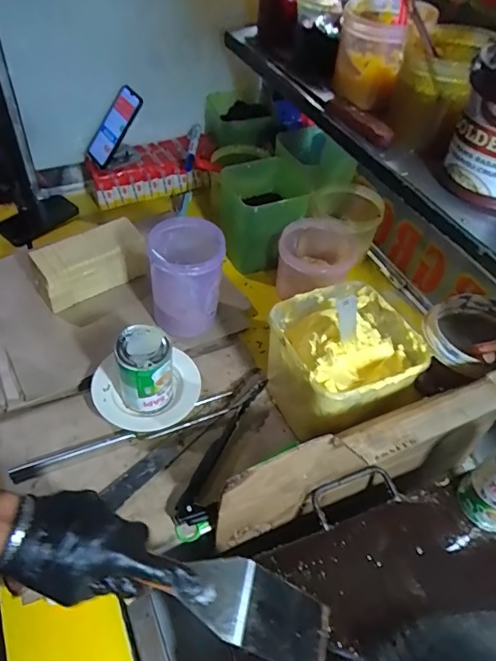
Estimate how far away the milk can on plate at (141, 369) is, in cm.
63.5
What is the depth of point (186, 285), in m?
0.685
